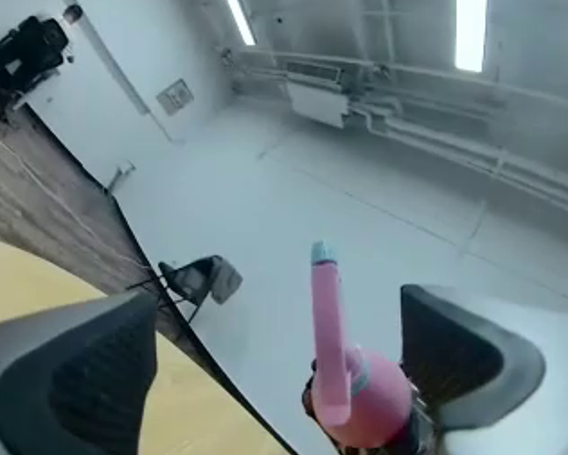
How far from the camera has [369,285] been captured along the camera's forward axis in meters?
3.172

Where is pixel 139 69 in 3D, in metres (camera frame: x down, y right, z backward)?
(-3.169, -3.098, -4.631)

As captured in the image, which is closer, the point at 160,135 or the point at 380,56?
the point at 380,56

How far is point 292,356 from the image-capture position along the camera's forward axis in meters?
3.027

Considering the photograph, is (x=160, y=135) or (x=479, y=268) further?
(x=160, y=135)

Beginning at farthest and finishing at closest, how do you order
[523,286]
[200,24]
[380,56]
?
1. [200,24]
2. [380,56]
3. [523,286]

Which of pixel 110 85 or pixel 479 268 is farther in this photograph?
pixel 110 85

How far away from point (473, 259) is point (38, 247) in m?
4.470

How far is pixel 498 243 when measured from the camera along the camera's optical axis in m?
2.820

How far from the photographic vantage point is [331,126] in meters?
4.704

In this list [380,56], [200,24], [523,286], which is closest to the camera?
[523,286]

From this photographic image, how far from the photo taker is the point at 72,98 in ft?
13.606

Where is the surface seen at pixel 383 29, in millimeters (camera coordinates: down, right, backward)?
(-2789, 1478, -3091)

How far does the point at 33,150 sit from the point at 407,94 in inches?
229.68

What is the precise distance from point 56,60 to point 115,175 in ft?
11.570

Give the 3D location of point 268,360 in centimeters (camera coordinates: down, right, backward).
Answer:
(151.7, -17.1, -307.4)

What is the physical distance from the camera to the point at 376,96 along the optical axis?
11.827 feet

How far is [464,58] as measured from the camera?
193.5 cm

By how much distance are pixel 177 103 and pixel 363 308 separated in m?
5.644

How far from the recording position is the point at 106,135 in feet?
16.343

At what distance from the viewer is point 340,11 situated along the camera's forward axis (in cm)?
324.9

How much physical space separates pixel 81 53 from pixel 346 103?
5.080 m

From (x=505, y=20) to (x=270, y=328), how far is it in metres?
4.593
